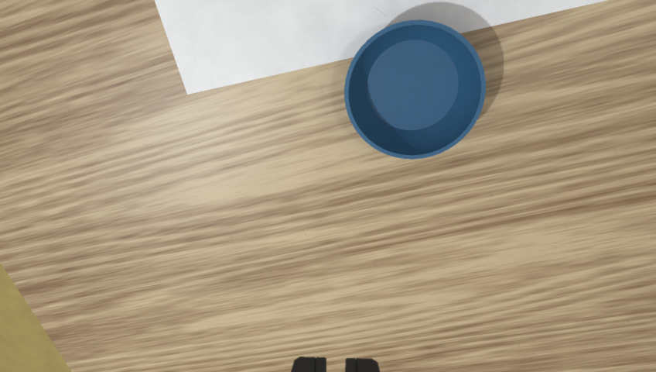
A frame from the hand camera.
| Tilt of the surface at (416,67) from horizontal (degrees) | 0° |
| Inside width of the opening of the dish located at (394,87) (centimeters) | 10.6 cm |
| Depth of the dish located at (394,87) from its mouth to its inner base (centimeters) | 2.7 cm |
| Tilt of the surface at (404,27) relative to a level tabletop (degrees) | 67° |
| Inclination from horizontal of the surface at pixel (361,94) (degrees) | 54° |
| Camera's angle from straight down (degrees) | 25° |
